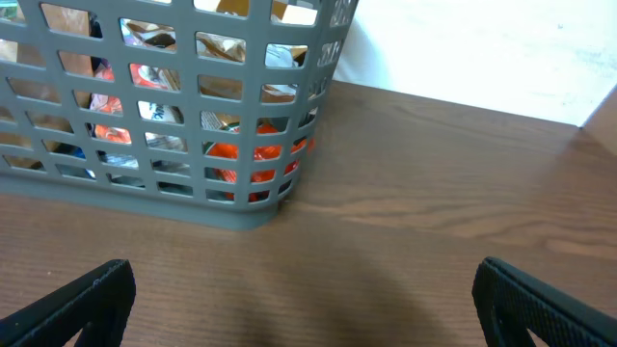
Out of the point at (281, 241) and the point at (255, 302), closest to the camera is the point at (255, 302).
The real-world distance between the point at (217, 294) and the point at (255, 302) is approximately 2.9 cm.
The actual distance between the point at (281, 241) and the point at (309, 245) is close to 2.5 cm.
